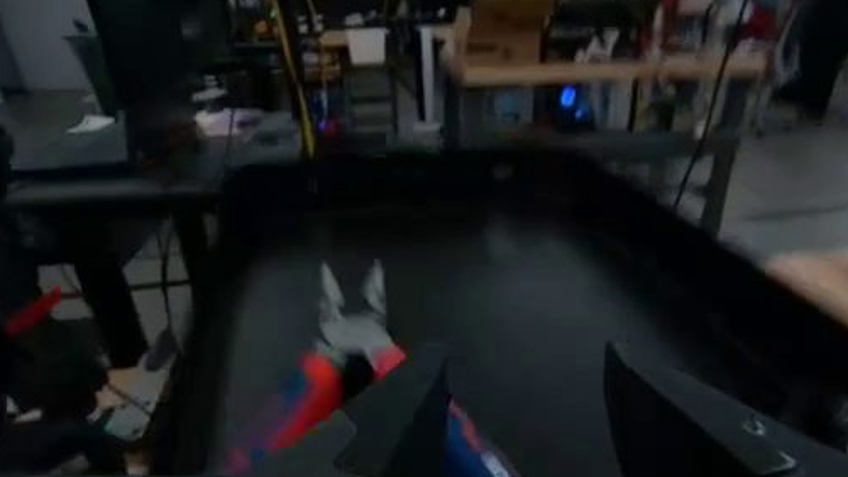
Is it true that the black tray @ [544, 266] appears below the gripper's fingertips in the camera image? no
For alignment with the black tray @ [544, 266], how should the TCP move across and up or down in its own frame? 3.2 cm right / 5.5 cm down
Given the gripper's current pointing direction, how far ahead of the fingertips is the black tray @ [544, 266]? 20.2 cm
